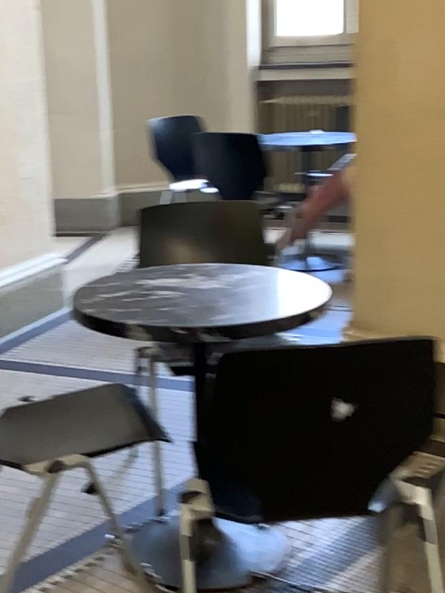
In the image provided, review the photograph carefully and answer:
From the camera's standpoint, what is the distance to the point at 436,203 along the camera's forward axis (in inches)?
141

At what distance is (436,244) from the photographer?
3625mm

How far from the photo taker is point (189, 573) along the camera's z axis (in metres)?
2.34

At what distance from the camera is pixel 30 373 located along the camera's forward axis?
14.6 feet

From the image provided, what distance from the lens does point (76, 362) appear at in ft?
15.1

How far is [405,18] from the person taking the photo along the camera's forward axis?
3525 mm

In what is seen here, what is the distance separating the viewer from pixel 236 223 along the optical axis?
3469 millimetres

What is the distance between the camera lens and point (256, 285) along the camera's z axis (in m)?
2.78
